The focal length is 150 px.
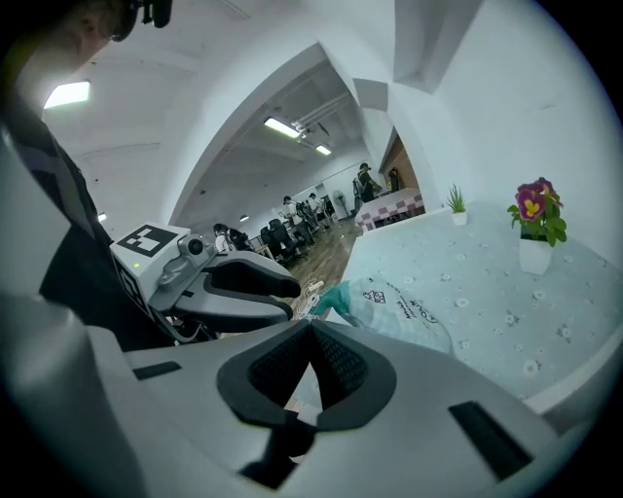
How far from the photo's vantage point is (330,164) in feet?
16.046

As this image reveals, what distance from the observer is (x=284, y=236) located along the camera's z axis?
11.269 feet

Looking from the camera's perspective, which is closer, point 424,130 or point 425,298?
point 425,298

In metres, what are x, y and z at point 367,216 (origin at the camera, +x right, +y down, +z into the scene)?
(0.602, -0.317, 1.450)

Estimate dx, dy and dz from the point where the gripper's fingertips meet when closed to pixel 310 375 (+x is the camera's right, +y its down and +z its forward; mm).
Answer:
(8, 158, 87)

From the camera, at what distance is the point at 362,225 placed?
1.498 m

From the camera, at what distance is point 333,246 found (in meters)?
3.782

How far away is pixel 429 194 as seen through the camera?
0.777m

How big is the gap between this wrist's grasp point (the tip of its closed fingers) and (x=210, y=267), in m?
0.112

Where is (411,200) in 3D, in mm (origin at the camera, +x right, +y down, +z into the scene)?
(989, -448, 1226)

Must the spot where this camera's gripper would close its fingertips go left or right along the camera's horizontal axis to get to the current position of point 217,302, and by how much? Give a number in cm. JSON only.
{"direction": "left", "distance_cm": 7.0}

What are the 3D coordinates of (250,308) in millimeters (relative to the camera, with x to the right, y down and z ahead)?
(-46, 48, 104)

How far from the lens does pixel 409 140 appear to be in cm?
71.8

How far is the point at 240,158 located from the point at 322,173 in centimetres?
288.7

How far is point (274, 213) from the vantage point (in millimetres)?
5169

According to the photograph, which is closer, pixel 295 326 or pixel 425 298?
pixel 295 326

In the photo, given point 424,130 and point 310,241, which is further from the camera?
point 310,241

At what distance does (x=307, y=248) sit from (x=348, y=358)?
427.8 centimetres

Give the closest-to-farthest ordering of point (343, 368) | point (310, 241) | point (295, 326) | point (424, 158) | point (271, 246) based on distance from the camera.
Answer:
point (343, 368) < point (295, 326) < point (424, 158) < point (271, 246) < point (310, 241)

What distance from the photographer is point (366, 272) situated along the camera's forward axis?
0.416 meters

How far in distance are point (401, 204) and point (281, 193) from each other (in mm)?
4689

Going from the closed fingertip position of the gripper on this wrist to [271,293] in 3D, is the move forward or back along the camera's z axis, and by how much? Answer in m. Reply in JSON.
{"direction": "forward", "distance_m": 0.046}

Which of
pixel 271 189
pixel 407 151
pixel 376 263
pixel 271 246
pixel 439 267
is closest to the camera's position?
pixel 439 267

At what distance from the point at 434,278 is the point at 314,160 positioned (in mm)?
5752

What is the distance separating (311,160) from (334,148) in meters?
0.922

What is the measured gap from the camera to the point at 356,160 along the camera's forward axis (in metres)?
4.561

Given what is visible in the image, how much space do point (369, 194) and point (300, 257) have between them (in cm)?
254.1
